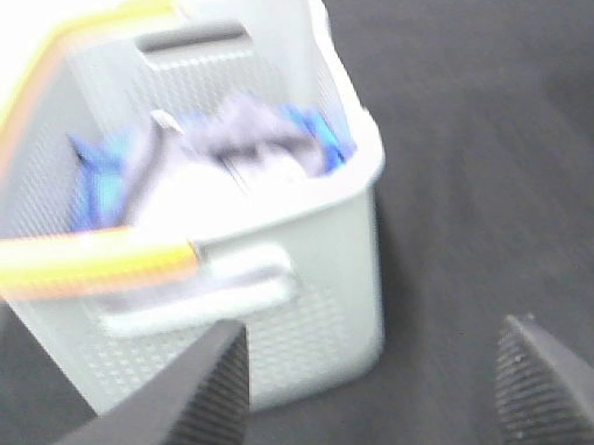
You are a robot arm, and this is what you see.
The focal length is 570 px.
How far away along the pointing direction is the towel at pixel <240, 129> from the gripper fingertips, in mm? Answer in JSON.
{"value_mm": 418}
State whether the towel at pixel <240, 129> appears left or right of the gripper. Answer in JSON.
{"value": "left"}
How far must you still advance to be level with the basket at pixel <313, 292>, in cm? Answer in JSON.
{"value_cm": 22.7}
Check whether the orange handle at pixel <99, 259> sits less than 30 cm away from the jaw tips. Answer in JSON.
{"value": true}
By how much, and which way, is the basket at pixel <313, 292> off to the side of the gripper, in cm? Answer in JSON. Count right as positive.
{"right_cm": -3.3}
